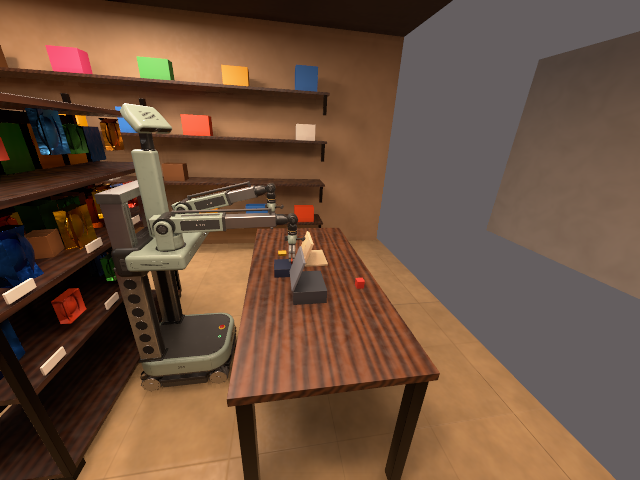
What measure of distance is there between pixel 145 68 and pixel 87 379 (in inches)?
117.16

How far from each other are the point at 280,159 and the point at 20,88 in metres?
3.02

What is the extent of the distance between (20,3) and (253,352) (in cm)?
441.5

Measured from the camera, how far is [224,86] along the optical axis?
2.85 m

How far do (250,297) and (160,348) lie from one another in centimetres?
77.3

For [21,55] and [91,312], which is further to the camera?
[21,55]

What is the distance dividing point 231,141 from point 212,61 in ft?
3.02

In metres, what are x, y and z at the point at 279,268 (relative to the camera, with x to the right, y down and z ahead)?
(-0.254, 0.179, 1.586)

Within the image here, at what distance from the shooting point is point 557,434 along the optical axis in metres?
1.56

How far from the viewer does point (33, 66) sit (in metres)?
2.86

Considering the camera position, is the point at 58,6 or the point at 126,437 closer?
the point at 126,437

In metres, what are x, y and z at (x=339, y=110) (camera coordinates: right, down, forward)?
(0.274, -1.816, 3.550)

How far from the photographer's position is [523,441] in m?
1.52

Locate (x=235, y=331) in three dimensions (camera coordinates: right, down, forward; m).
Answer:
(-0.714, 0.774, 2.139)

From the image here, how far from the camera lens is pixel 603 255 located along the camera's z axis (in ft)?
11.02

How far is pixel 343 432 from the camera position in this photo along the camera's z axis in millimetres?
1519

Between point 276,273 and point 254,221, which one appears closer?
point 254,221

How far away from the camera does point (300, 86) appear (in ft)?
10.02

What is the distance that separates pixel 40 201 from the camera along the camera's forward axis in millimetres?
1594

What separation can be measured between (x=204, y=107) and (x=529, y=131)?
5154mm

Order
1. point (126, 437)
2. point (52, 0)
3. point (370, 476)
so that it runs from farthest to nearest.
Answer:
point (52, 0) > point (126, 437) > point (370, 476)

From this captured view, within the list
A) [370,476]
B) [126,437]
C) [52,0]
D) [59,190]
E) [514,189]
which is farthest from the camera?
[514,189]

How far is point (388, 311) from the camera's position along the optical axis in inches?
52.47
